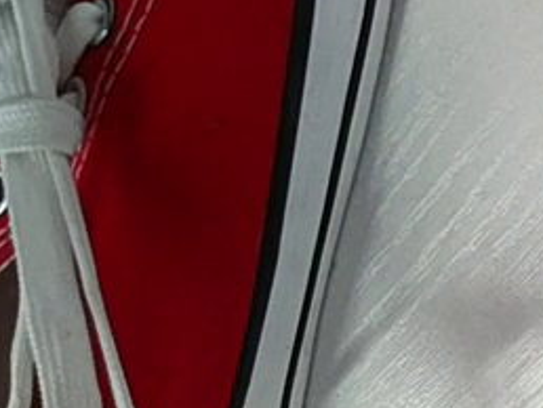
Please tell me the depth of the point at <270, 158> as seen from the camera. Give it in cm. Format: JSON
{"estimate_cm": 12.2}
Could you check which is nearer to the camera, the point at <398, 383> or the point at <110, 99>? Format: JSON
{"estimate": "point at <110, 99>"}
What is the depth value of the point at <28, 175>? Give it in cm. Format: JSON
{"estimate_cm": 10.5}
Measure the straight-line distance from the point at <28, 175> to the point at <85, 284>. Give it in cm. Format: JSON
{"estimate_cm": 1.9}
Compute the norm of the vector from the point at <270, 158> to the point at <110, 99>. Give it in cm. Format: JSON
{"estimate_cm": 2.8}
